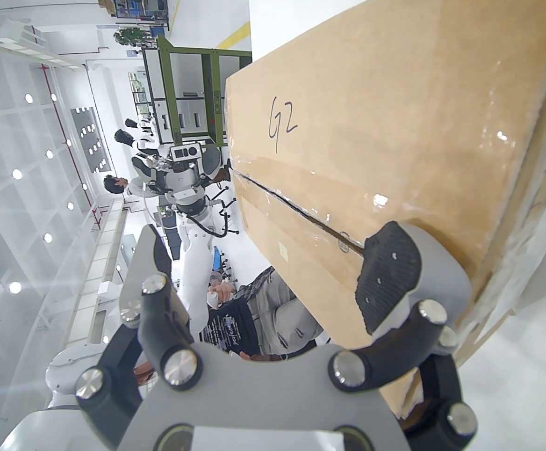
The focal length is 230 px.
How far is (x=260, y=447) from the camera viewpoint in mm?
48

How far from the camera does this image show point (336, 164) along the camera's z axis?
0.430 feet

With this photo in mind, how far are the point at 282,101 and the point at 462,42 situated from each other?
0.125 metres

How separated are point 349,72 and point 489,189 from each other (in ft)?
0.265

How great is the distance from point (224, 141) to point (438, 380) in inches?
74.92

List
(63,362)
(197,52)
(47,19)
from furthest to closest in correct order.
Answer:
(47,19) → (197,52) → (63,362)

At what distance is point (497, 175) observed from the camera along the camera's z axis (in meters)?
0.062

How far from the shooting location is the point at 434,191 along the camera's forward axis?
81 millimetres

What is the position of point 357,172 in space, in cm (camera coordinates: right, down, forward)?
(4.5, -2.8, 11.7)

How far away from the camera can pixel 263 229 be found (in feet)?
0.997

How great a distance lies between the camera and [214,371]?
0.059 m

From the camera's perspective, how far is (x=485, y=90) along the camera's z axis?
0.194ft

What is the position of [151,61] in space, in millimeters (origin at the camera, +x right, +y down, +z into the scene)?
(-843, -1129, 1434)

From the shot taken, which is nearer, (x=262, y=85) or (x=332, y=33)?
(x=332, y=33)

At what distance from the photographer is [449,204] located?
0.255ft

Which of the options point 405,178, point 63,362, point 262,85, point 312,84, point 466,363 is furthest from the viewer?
point 63,362

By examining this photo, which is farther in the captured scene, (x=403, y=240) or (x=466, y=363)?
(x=466, y=363)

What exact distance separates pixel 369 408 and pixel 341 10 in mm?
416

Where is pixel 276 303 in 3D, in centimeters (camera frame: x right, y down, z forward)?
(1.3, 37.4, 107.6)

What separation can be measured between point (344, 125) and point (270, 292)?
103.7 cm

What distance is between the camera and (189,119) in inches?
71.67

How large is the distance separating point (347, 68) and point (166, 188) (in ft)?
1.263
